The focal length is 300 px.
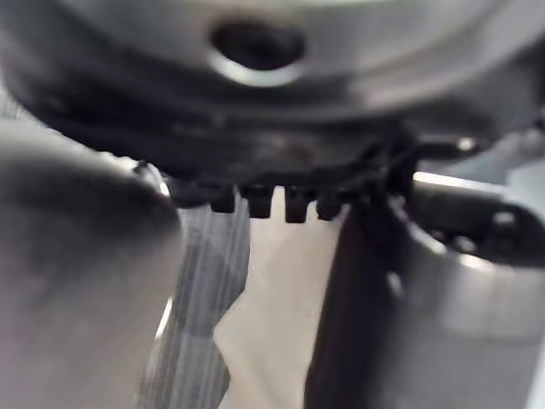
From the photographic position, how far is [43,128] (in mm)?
83

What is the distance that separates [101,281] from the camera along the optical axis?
0.221 ft

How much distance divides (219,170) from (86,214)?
3.1 centimetres

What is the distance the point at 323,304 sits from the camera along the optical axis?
0.256 ft

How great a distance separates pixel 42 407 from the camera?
61 millimetres

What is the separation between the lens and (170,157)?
0.070m

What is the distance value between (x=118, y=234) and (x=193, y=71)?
2.47 inches

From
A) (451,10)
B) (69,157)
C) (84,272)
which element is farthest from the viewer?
(69,157)

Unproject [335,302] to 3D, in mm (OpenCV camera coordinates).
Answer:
(15, 23, 69)

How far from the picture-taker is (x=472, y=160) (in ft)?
0.180

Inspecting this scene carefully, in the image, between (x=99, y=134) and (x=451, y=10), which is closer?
(x=451, y=10)

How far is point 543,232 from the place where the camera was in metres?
0.050

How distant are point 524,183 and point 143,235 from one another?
112 mm

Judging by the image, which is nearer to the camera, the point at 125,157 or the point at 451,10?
the point at 451,10

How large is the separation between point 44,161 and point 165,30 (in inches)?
1.63

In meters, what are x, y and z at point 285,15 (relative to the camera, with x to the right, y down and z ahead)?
(0.002, -0.025, 0.042)

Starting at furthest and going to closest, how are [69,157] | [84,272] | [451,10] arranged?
[69,157], [84,272], [451,10]

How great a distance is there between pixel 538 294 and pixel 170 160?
0.073 metres

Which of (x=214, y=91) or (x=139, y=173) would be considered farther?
(x=139, y=173)

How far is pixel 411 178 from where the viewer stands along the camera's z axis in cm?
5.7

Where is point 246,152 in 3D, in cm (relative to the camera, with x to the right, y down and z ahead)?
(-0.5, -1.1, 6.4)

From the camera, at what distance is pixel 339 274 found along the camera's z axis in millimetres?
70
